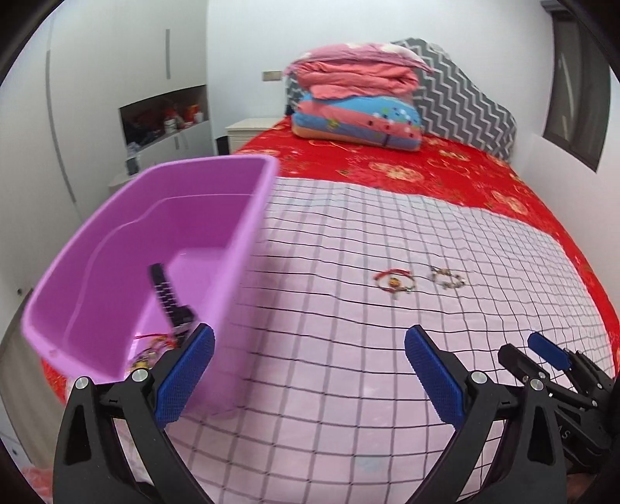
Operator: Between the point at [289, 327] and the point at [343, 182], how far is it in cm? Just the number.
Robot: 51.6
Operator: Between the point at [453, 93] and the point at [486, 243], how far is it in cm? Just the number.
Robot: 139.1
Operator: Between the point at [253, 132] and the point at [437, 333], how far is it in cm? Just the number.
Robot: 172.3
